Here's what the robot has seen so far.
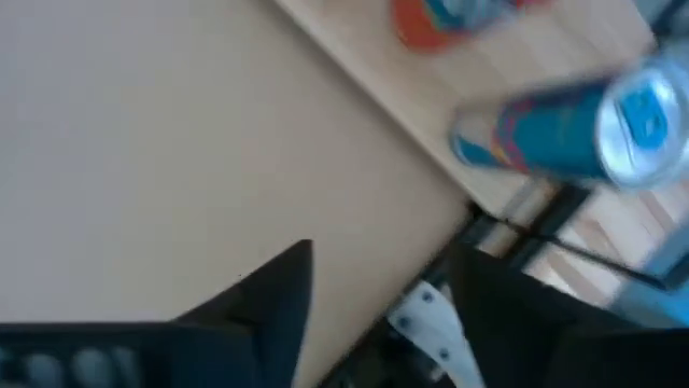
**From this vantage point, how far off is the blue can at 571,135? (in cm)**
About 15.0cm

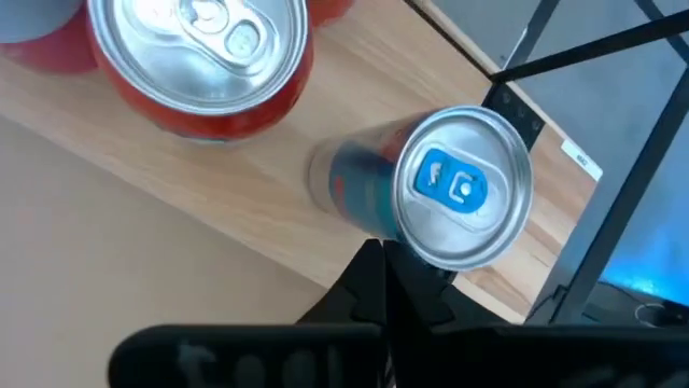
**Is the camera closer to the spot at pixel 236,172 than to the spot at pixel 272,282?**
Yes

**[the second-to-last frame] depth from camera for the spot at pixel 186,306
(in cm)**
About 27.8cm

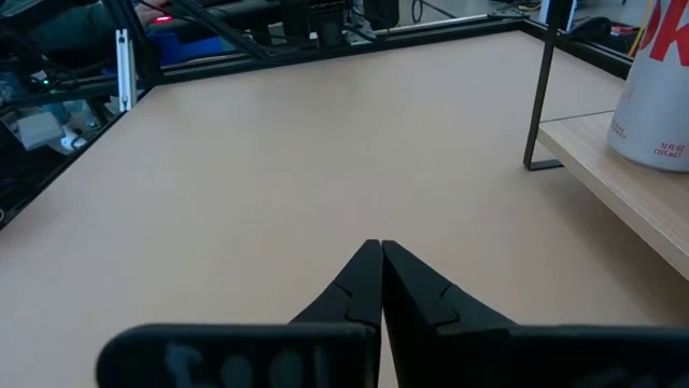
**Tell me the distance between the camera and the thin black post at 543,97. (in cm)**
About 29.2cm

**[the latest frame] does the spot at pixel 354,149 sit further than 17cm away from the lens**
Yes

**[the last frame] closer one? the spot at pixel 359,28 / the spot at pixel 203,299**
The spot at pixel 203,299

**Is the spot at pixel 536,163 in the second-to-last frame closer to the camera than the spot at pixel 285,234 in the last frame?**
No

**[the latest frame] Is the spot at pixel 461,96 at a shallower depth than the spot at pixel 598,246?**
No

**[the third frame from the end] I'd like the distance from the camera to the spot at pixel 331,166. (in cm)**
About 27.8cm

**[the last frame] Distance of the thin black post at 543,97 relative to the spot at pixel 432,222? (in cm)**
About 14.4cm

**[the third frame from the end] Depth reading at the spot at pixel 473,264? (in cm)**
About 8.7cm

